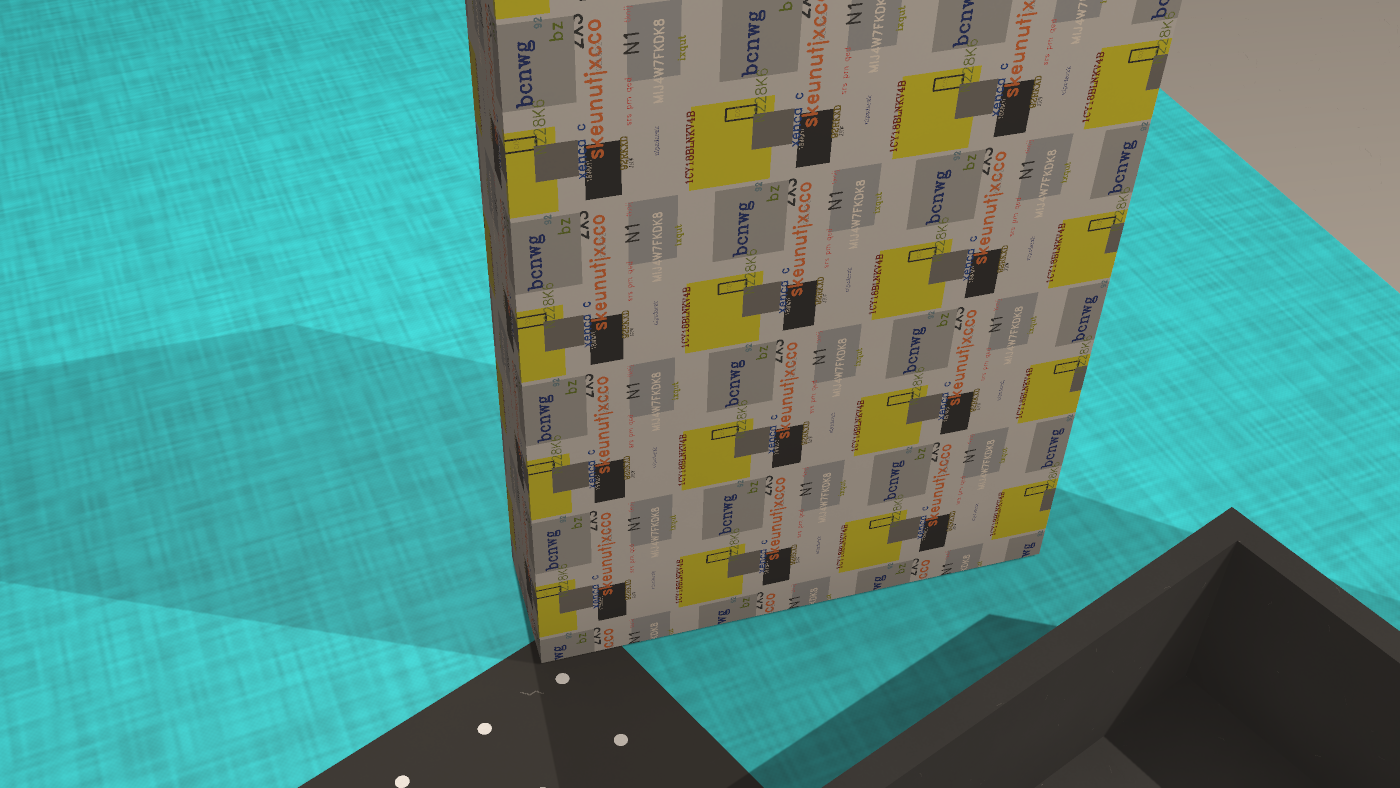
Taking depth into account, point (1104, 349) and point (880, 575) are 17.9 centimeters apart.
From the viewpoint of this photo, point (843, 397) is 52.0 centimeters away.
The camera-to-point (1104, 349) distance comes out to 70.1 centimeters.
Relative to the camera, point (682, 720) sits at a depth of 55.3 centimeters.
